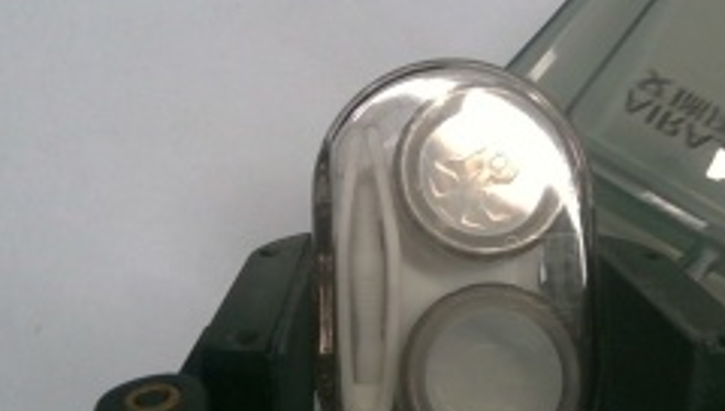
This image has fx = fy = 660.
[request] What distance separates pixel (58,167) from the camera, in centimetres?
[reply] 17.6
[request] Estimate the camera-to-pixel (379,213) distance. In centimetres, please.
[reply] 9.3
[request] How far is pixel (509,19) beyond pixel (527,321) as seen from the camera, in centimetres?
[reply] 9.2
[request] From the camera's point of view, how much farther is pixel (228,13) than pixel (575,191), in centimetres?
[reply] 9.9
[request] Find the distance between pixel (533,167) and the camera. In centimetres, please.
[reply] 9.4
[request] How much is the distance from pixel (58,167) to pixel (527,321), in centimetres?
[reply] 13.6
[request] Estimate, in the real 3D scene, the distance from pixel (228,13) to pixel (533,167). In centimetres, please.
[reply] 12.6
